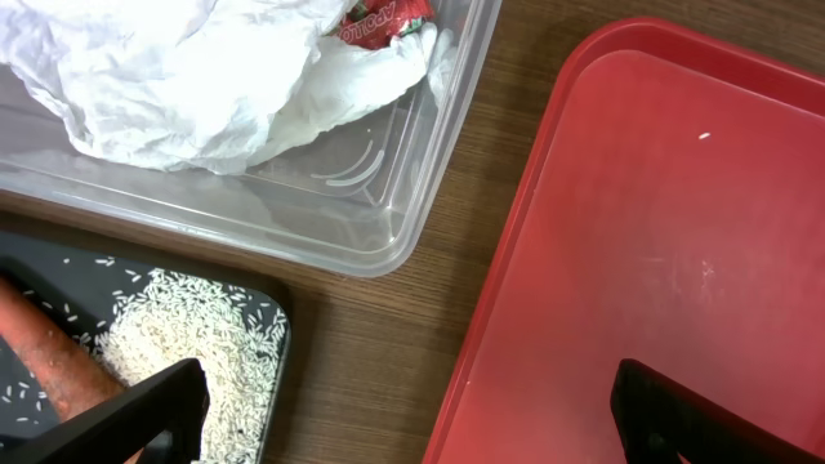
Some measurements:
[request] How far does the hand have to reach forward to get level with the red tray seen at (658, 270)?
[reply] 16.4 cm.
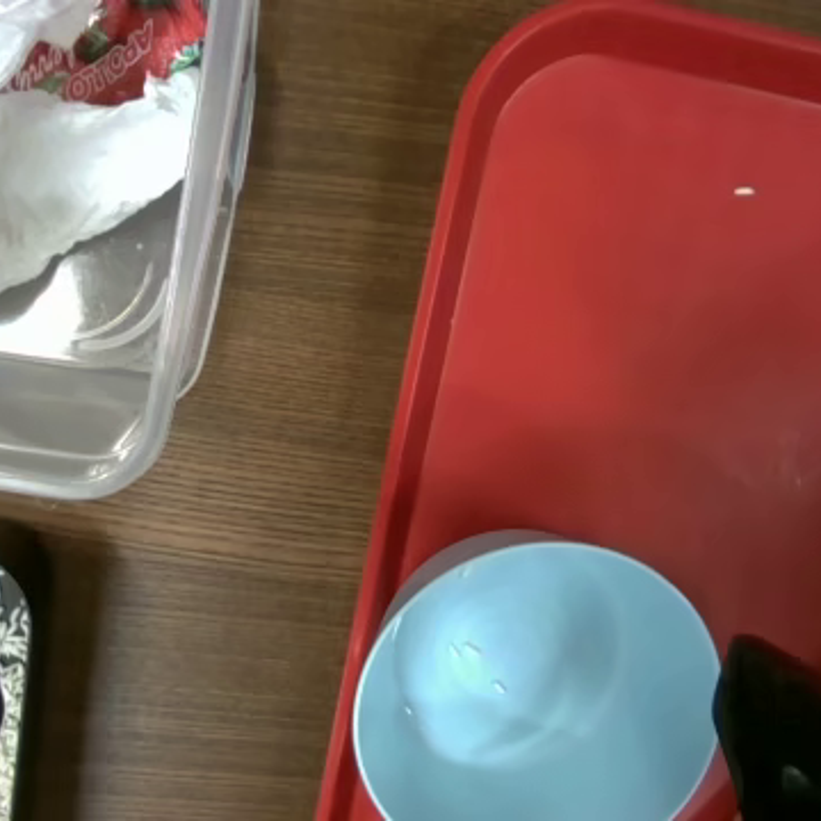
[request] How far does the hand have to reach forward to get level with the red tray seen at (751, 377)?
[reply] 17.4 cm.
